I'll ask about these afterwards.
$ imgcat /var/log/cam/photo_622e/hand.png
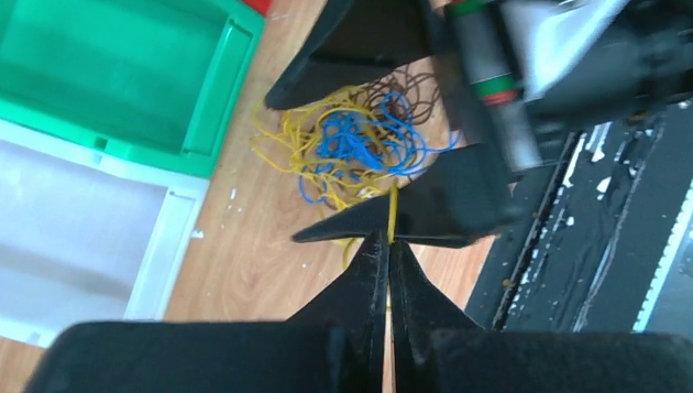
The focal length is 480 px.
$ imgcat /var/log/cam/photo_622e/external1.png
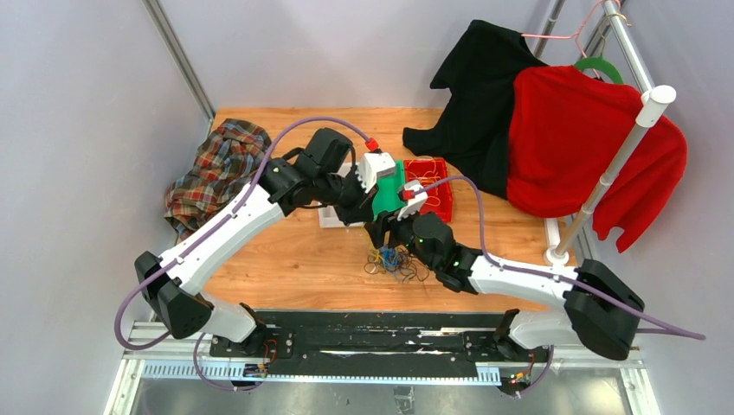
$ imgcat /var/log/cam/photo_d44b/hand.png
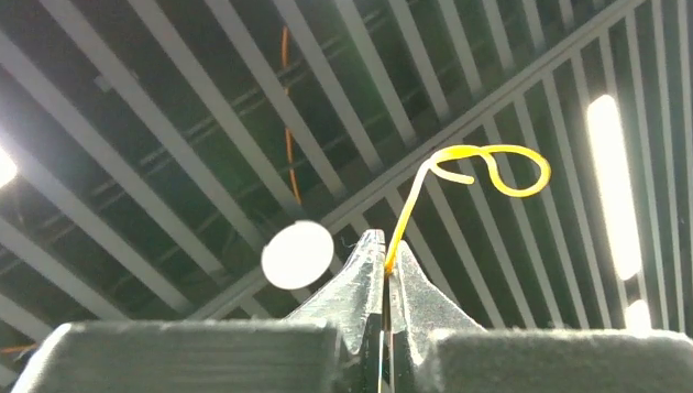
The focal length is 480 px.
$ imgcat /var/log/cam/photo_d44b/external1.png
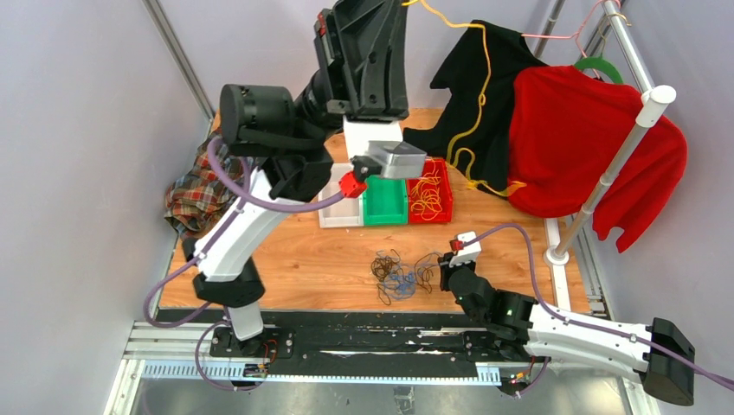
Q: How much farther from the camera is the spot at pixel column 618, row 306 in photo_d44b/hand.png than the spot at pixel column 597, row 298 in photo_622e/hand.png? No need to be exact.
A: 234 centimetres
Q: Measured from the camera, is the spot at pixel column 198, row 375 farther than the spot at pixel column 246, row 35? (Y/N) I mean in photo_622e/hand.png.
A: N
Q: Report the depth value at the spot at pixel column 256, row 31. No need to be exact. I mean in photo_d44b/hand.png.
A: 133 centimetres
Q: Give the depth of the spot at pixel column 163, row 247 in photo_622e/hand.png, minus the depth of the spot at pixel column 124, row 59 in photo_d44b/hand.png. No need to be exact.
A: -90 centimetres
